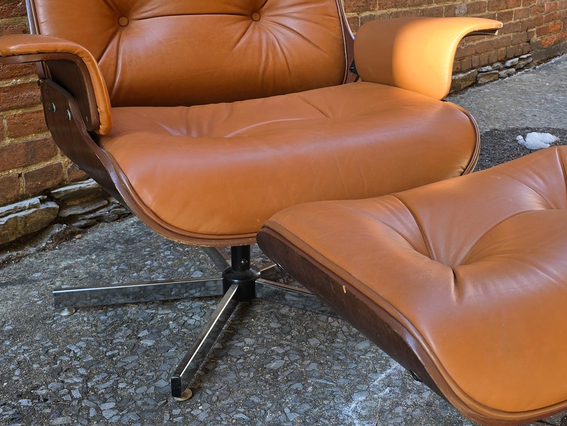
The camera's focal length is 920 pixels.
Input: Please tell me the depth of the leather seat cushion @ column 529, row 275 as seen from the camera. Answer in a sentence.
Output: The depth is 99.5 centimeters.
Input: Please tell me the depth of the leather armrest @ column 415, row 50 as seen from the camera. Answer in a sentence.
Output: The depth is 160.8 centimeters.
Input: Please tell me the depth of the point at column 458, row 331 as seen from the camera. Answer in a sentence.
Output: The depth is 93.2 centimeters.
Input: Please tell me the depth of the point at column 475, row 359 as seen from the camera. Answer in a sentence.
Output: The depth is 92.2 centimeters.
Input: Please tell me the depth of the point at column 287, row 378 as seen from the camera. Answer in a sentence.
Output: The depth is 140.3 centimeters.
